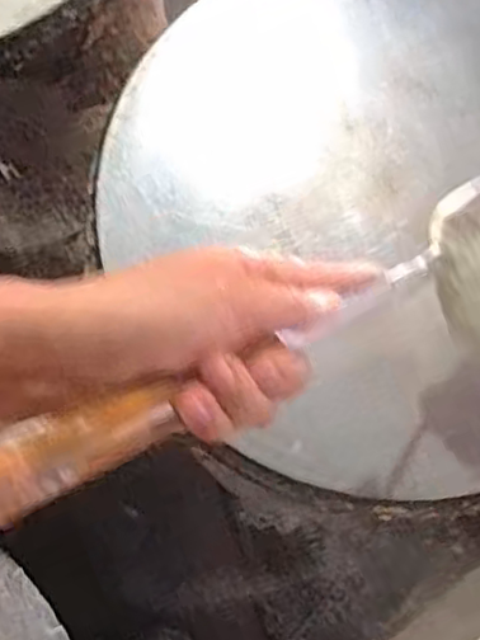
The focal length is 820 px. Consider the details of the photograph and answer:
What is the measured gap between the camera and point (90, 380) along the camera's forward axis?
32.0 cm

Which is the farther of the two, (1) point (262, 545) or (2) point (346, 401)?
(1) point (262, 545)

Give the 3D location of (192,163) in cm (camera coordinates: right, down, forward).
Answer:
(-3.2, -10.4, 55.8)

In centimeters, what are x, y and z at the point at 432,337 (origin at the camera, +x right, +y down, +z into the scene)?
(12.0, 1.1, 51.3)

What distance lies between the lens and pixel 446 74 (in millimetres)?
569

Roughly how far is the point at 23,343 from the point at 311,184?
0.286m

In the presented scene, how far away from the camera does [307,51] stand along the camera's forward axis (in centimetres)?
56.9

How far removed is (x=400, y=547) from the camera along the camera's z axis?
1296 mm

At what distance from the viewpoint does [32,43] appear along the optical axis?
591 millimetres

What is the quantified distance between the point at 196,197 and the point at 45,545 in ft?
2.992

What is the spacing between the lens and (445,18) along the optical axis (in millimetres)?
580

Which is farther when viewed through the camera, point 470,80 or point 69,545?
point 69,545

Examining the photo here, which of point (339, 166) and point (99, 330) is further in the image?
point (339, 166)

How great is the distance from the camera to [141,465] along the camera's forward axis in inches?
51.04

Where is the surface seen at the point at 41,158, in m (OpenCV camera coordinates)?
(-0.178, -0.144, 0.749)

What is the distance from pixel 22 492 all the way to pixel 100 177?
12.15 inches

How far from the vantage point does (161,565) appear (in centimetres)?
132.8

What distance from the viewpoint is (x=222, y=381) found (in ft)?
1.091

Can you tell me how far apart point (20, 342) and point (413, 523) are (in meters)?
1.102

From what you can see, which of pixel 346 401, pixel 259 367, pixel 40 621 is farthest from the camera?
pixel 40 621

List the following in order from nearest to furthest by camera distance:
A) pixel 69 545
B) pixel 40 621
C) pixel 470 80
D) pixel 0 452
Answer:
1. pixel 0 452
2. pixel 470 80
3. pixel 40 621
4. pixel 69 545

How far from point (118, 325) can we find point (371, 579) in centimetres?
109.1

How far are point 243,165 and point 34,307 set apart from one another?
27.3 centimetres
